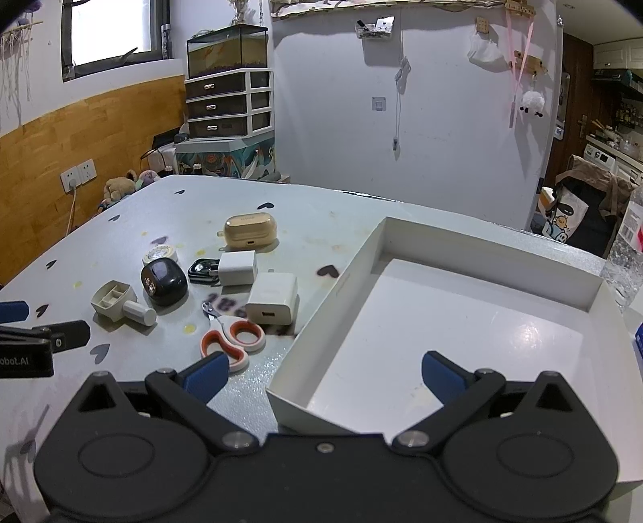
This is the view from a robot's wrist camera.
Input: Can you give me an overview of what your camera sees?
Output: I see a white table with a group of small items on it, including scissors, chargers or adapters and small rounded cases, next to a large open white box. My black gripper parts are in the foreground. Behind the table are a wall with hanging items, a small drawer unit with a glass tank on top, and part of a kitchen.
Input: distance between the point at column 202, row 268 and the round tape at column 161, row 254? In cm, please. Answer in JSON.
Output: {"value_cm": 7.8}
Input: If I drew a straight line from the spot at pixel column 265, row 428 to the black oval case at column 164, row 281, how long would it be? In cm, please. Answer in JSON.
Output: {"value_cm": 19.7}
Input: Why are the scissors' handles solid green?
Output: They aren't; they're white and orange.
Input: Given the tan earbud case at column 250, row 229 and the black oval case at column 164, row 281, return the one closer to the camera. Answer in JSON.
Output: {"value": "black oval case"}
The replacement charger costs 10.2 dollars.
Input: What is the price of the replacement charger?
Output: 10.2 dollars
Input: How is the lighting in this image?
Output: The scene is brightly lit, with the window at the upper left washed out to white.
